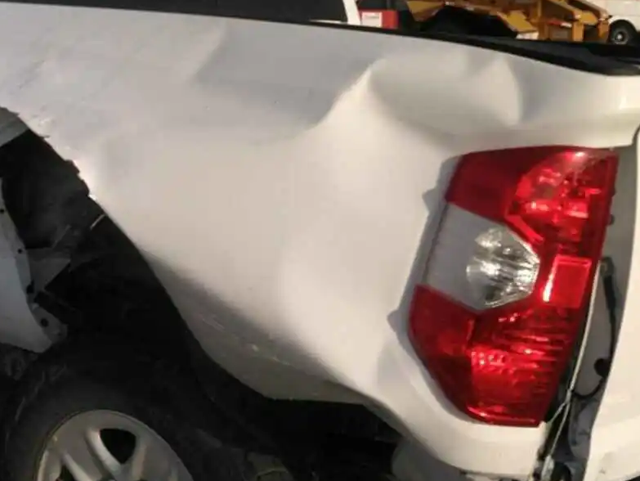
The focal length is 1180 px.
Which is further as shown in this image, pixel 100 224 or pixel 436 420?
pixel 100 224

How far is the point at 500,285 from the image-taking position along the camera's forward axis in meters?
1.91

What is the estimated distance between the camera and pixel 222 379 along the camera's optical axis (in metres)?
2.36

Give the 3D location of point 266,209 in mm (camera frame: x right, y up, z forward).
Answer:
(-93, 53, 2048)

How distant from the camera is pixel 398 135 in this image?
1.98 metres

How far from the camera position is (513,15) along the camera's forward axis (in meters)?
23.6

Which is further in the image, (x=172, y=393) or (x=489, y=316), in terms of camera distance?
(x=172, y=393)

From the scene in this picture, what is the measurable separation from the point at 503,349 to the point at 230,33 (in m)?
0.83

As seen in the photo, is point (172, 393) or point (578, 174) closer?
point (578, 174)

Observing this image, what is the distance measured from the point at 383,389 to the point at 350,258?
23 centimetres

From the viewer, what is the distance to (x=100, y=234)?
265 cm

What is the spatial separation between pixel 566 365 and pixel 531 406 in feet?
0.29

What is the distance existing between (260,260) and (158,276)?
26cm

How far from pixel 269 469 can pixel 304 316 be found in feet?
1.41

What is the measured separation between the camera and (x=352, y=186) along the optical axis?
1.99 metres

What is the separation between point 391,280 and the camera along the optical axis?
6.48 feet

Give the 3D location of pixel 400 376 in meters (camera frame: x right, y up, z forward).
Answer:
(0.13, -0.23, 1.98)

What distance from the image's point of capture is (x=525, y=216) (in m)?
1.90

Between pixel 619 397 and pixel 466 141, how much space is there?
521 mm

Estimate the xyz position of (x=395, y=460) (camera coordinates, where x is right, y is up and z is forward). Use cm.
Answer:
(14, -41, 220)

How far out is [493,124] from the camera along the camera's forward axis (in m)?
1.89
